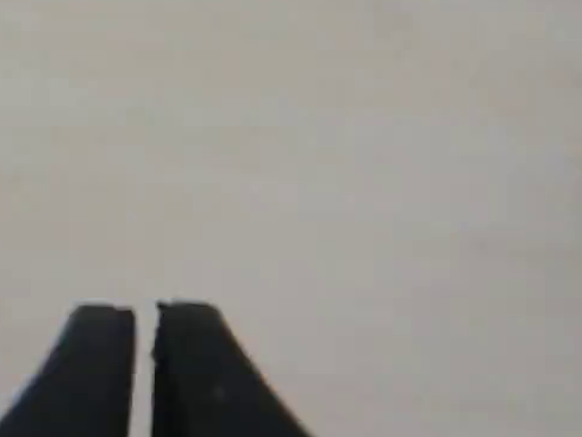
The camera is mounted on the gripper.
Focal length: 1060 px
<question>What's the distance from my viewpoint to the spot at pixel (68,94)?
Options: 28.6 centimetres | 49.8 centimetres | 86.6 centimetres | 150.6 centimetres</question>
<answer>49.8 centimetres</answer>
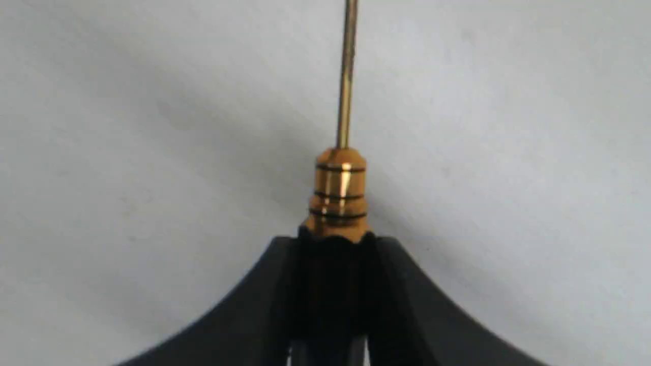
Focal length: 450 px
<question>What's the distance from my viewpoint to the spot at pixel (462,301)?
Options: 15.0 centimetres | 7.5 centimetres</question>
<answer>15.0 centimetres</answer>
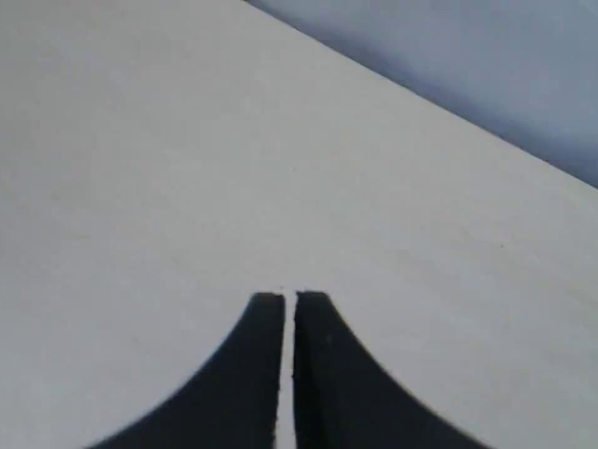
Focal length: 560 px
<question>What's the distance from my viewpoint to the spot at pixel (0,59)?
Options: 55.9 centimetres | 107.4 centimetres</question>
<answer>55.9 centimetres</answer>
